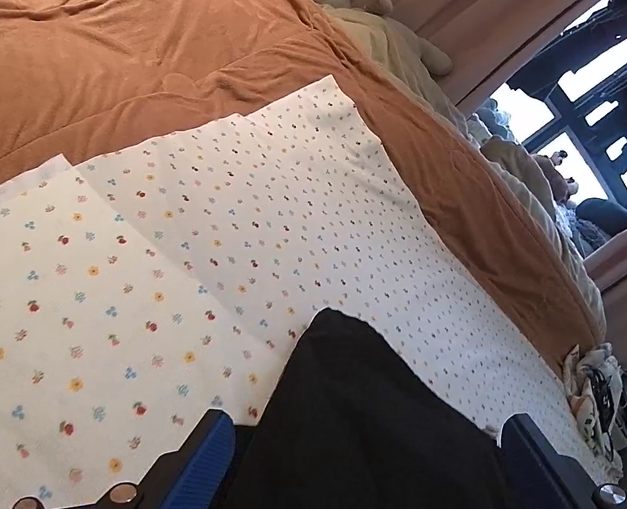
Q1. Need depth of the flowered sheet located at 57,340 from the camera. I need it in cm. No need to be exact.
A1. The flowered sheet located at 57,340 has a depth from the camera of 17 centimeters.

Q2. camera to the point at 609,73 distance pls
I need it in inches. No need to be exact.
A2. The camera is separated from the point at 609,73 by 61 inches.

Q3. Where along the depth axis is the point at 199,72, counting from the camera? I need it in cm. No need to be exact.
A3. The camera sees the point at 199,72 at a depth of 47 centimeters.

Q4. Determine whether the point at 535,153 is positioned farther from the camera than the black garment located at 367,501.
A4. yes

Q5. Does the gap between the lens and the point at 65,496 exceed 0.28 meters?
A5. no

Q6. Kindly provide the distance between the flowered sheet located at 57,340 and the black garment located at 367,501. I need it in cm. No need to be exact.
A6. The distance of the flowered sheet located at 57,340 from the black garment located at 367,501 is about 21 centimeters.

